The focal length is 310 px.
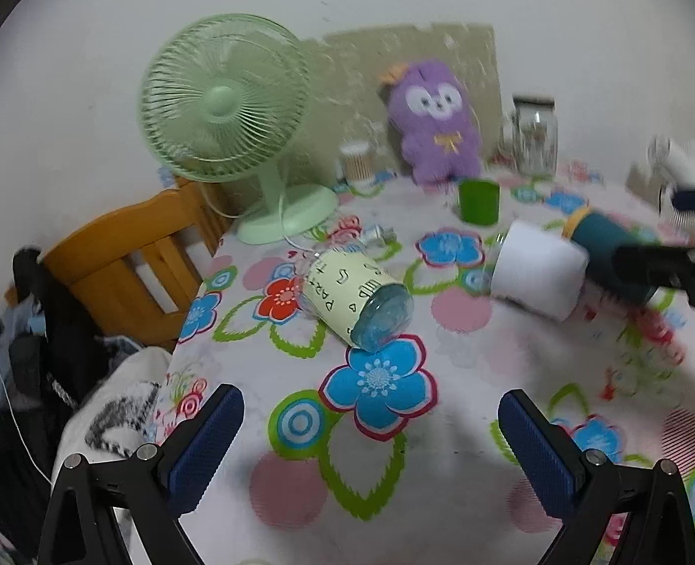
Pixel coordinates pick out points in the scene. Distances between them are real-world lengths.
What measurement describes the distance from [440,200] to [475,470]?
36.4cm

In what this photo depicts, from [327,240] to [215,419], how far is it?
1.072 feet

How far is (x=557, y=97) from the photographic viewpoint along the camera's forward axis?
45.2 cm

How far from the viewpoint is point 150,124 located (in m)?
0.281

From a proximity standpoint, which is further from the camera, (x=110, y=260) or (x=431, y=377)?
(x=110, y=260)

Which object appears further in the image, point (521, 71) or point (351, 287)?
point (521, 71)

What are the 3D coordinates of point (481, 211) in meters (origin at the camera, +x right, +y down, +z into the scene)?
(0.156, -0.086, 0.332)

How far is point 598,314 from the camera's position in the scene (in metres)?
0.201

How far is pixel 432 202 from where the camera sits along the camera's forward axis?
1.370ft

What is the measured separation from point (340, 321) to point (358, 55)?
46.8 cm

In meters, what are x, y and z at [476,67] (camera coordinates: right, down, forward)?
(0.230, -0.407, 0.432)

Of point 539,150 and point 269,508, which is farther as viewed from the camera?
point 539,150

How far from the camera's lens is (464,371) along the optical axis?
8.04 inches

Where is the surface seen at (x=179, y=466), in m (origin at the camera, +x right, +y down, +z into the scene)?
(-0.046, 0.047, 0.061)

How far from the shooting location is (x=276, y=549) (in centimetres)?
13.1

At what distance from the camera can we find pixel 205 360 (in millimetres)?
276

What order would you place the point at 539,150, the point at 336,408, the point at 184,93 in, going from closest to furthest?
the point at 336,408, the point at 184,93, the point at 539,150

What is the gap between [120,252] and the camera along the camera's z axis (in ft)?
1.807

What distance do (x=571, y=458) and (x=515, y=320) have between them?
0.617 feet

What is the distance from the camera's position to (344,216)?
443mm

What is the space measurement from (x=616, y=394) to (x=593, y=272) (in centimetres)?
12.7

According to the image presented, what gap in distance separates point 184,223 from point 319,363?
45.6 cm

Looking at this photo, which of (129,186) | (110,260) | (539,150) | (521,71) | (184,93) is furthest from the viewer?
(110,260)
